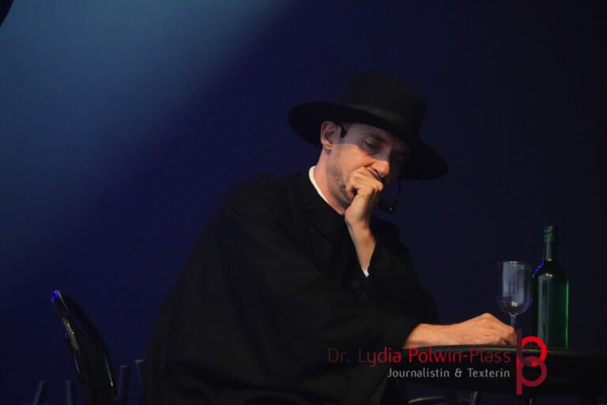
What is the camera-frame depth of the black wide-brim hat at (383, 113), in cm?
740.0
